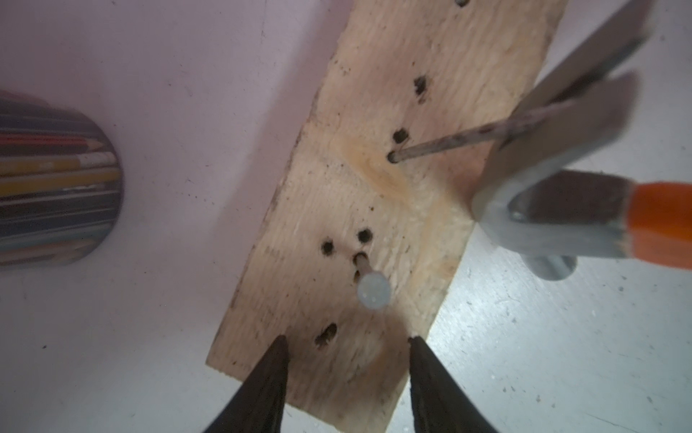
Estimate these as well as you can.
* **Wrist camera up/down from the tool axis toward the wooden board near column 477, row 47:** up
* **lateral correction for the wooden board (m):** right: 0.051
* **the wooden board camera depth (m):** 0.094
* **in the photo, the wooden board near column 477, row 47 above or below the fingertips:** above
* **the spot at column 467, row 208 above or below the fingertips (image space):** above
